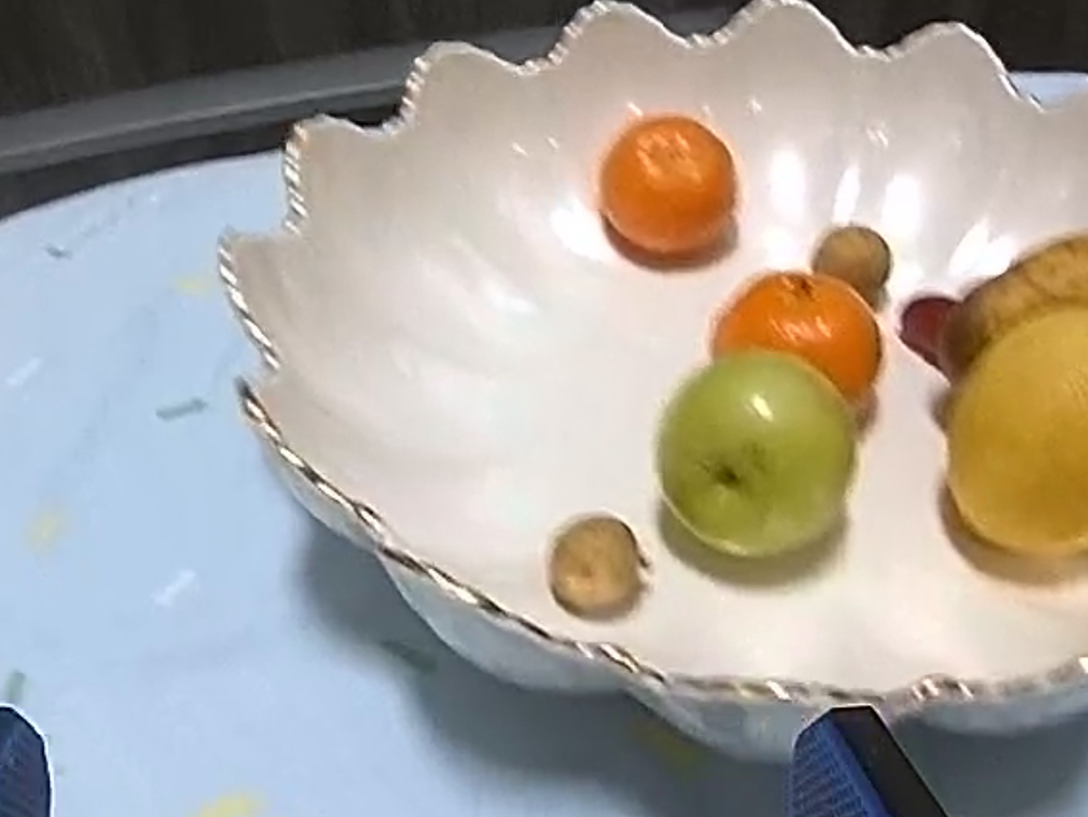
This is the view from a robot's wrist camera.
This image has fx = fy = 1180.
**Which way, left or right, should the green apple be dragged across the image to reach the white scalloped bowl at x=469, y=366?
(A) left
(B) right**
A

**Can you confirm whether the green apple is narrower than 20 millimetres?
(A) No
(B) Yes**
A

